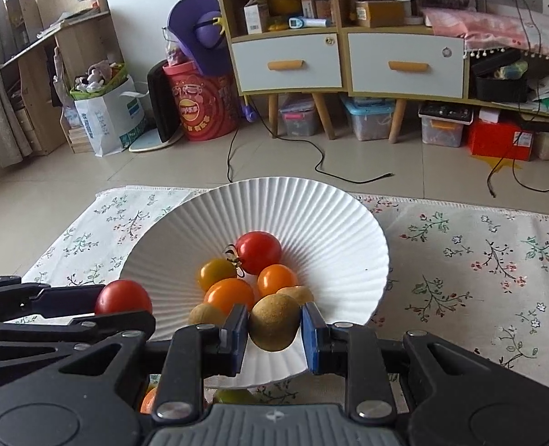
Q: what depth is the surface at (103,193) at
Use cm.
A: 46.7 cm
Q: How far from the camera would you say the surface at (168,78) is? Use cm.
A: 122.7 cm
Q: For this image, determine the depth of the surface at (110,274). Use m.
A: 0.318 m
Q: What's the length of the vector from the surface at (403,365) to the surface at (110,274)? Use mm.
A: 313 mm
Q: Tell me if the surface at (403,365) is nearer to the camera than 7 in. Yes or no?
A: yes
